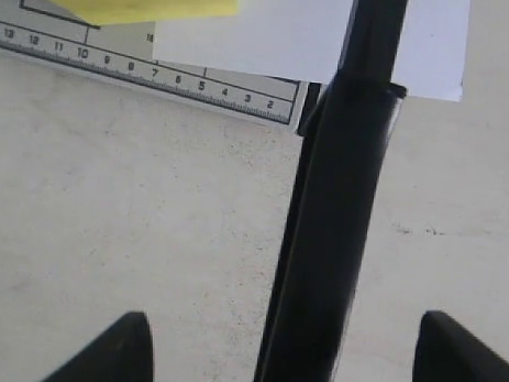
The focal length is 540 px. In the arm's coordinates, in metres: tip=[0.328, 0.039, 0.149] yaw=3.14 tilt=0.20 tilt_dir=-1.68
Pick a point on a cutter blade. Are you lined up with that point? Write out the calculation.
Cutter blade: at (318, 295)
Where the gripper would land: (286, 348)
Error right in the picture ≈ 0.005 m
Error up in the picture ≈ 0.019 m
Picture right, in the arm's axes = (cos(yaw), sin(yaw)) = (cos(3.14), sin(3.14)) = (-1.000, 0.002)
Picture up, in the arm's axes = (-sin(yaw), cos(yaw)) = (-0.002, -1.000)
Move = error right × picture right + error up × picture up = 0.005 × (-1.000, 0.002) + 0.019 × (-0.002, -1.000) = (-0.005, -0.019) m
Target = tip + move = (0.328, 0.039) + (-0.005, -0.019) = (0.323, 0.020) m
Distance to move = √((-0.005)² + (-0.019)²) = 0.01965 m
Lined up (within 0.02 m)? 0.01965 < 0.02, so yes
